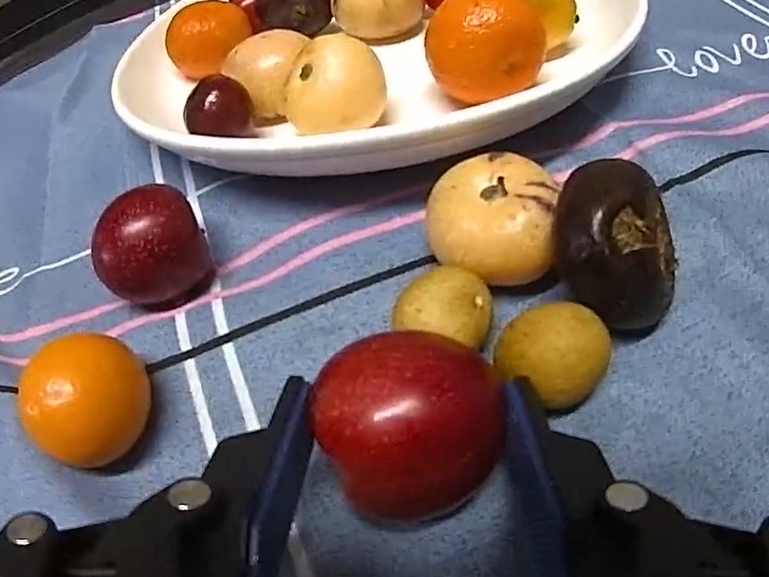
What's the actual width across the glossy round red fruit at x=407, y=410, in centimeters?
Just about 3.8 cm.
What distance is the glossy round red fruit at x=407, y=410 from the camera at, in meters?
0.102 m or so.
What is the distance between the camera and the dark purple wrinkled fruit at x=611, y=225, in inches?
Depth: 4.9 in.
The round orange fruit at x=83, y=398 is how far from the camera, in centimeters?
It's about 12.1 cm away.
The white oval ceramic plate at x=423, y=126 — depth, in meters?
0.159 m.
